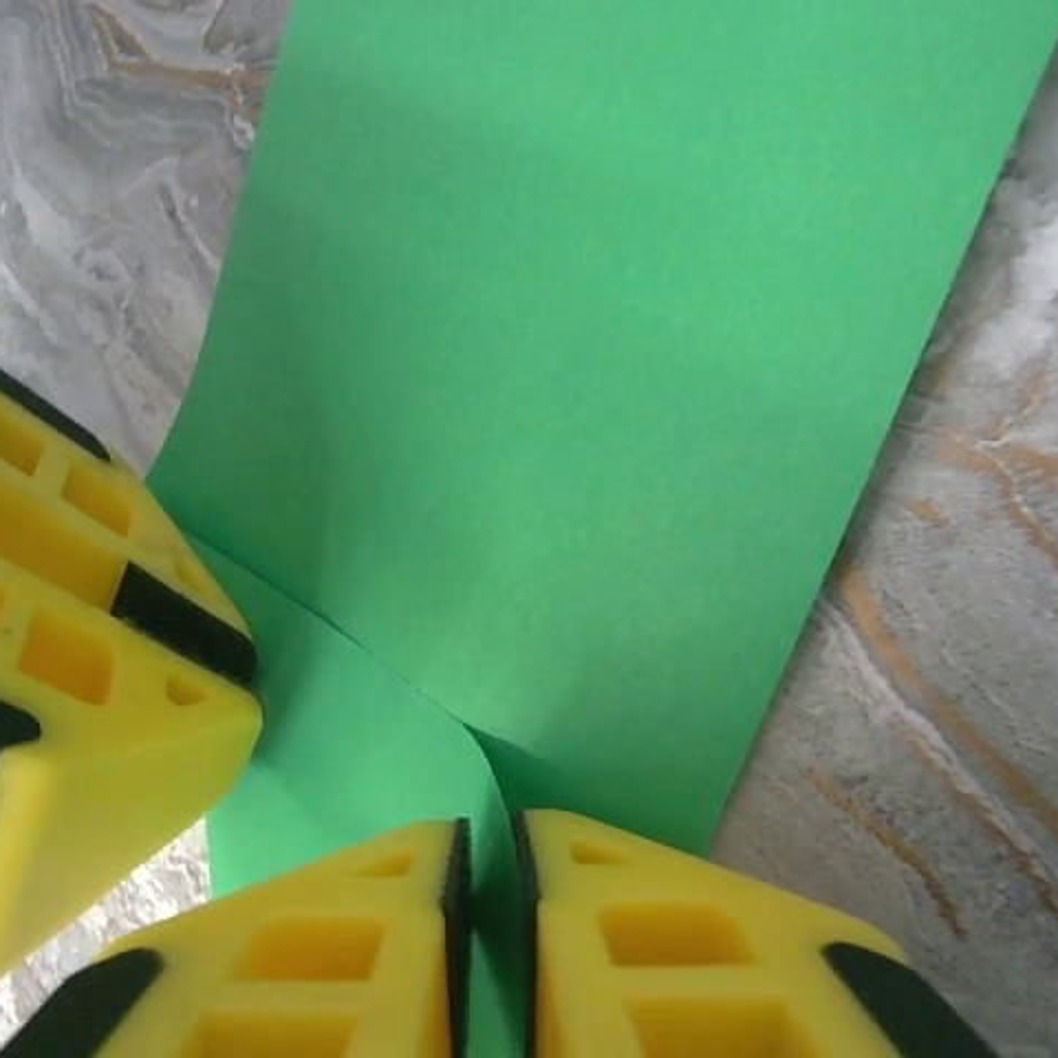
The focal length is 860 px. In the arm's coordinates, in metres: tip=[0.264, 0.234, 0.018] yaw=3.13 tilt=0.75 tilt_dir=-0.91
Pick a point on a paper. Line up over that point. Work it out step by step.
Paper: at (585, 281)
Spot straight below the gripper: (501, 852)
Error right in the image ≈ 0.012 m
Error up in the image ≈ 0.063 m
Image right, in the arm's axes = (cos(yaw), sin(yaw)) = (cos(3.13), sin(3.13)) = (-1.000, 0.012)
Image up, in the arm's axes = (-sin(yaw), cos(yaw)) = (-0.012, -1.000)
Move = error right × image right + error up × image up = 0.012 × (-1.000, 0.012) + 0.063 × (-0.012, -1.000) = (-0.013, -0.063) m
Goal = tip + move = (0.264, 0.234) + (-0.013, -0.063) = (0.251, 0.171) m
Length of the move = √((-0.013)² + (-0.063)²) = 0.064 m
Lined up before the move (within 0.02 m)? 0.064 ≥ 0.02, so no
